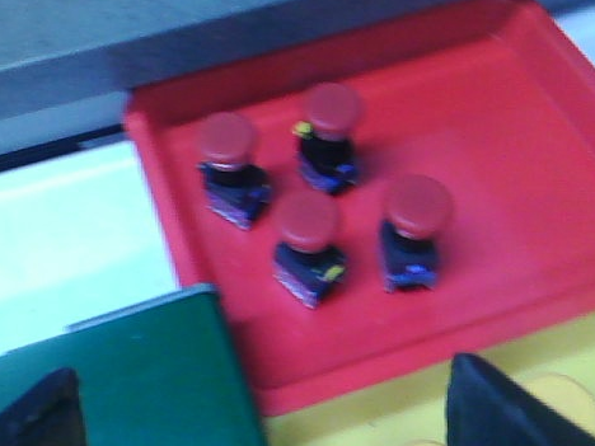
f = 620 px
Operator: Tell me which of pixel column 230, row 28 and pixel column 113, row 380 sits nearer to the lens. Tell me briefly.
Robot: Closer: pixel column 113, row 380
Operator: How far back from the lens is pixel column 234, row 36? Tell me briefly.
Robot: Depth: 16.2 in.
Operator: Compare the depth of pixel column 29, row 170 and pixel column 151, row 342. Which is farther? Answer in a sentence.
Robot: That would be pixel column 29, row 170.
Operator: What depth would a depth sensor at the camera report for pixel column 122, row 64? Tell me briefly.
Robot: Estimated at 15.6 in.
